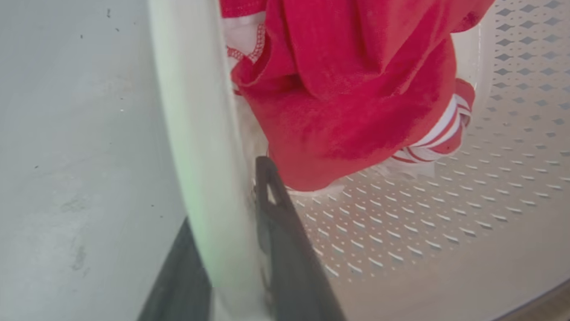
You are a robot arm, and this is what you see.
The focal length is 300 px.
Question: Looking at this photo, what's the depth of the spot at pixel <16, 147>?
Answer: about 19.4 centimeters

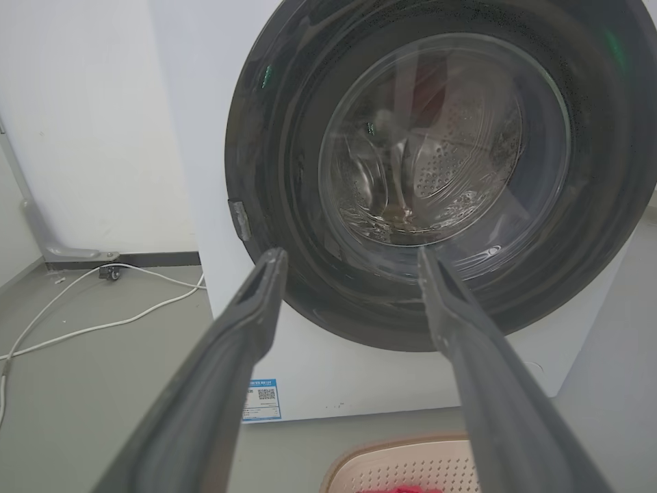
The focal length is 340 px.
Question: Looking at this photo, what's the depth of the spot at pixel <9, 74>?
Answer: about 83.7 centimeters

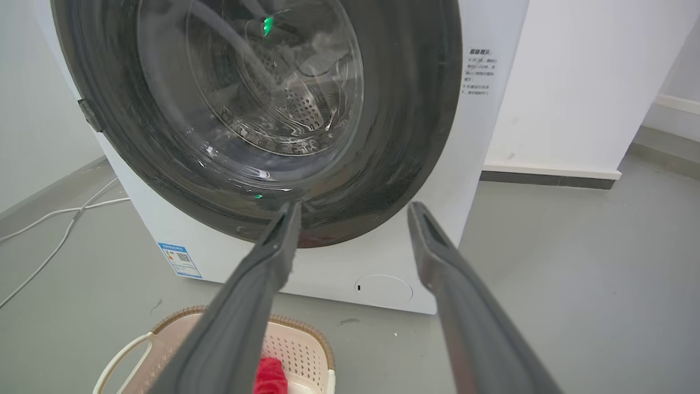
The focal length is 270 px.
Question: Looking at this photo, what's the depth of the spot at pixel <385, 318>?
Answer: about 57.9 centimeters

